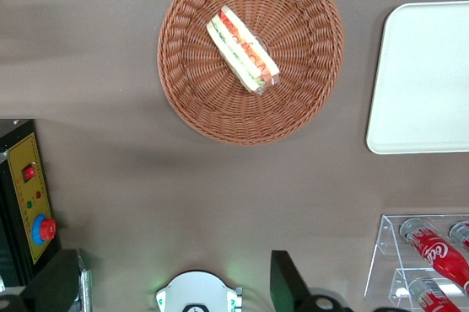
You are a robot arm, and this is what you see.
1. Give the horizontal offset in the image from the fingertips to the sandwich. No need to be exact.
right by 75 millimeters
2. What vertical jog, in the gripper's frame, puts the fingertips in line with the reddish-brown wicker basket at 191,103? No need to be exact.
up by 65 millimeters
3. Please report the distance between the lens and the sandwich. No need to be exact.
475 millimeters
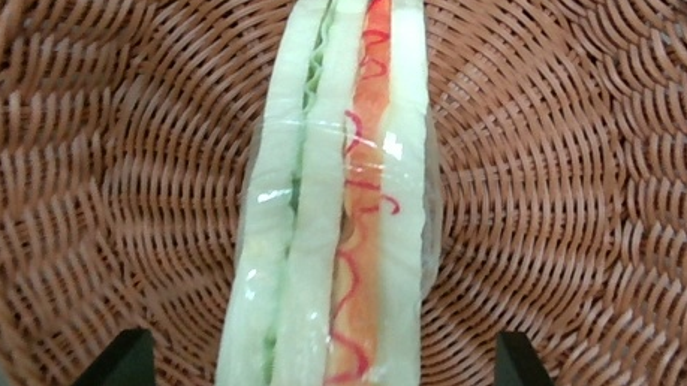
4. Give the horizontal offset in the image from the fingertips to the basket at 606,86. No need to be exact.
right by 105 millimeters
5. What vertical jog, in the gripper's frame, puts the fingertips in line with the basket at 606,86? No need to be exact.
up by 68 millimeters
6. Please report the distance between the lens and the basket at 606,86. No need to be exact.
229 millimeters
